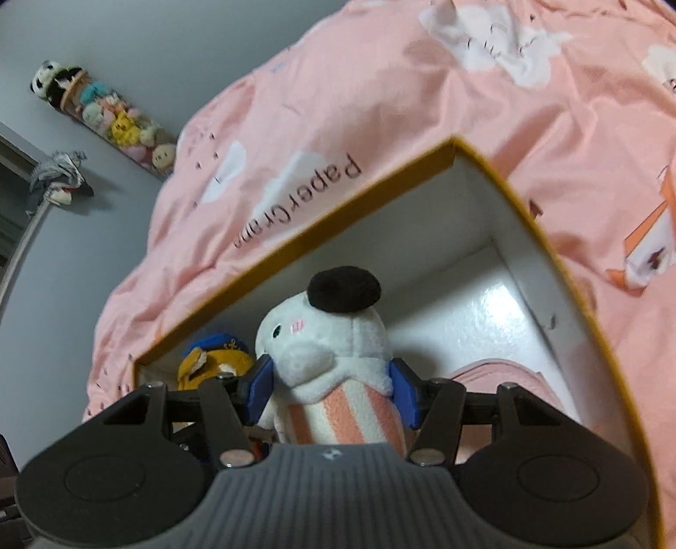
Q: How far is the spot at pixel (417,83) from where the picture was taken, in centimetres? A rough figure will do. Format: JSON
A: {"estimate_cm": 27}
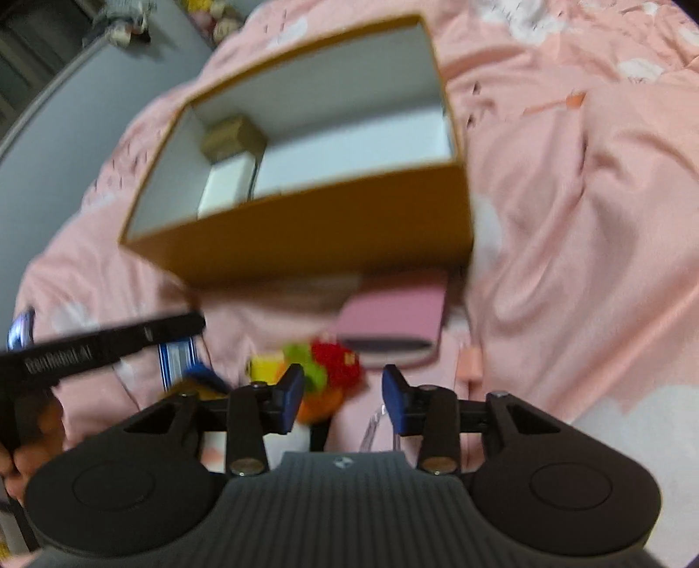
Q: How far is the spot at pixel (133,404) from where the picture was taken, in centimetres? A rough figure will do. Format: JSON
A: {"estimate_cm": 27}
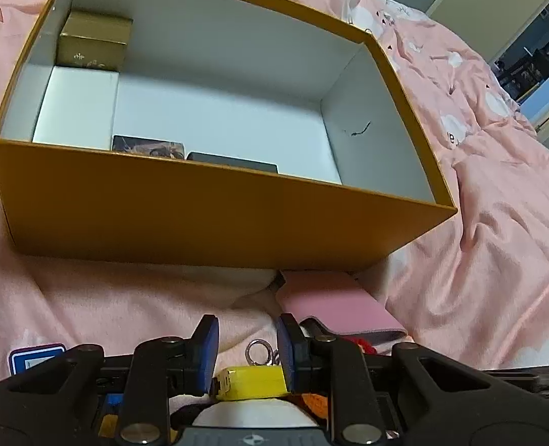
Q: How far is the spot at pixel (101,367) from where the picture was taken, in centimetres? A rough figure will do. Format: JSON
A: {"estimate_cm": 8}
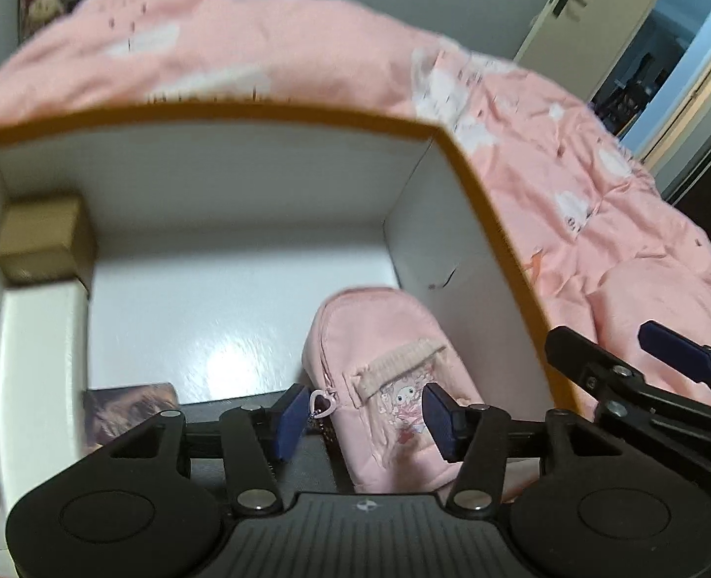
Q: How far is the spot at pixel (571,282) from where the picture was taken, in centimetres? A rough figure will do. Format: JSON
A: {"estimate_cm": 28}
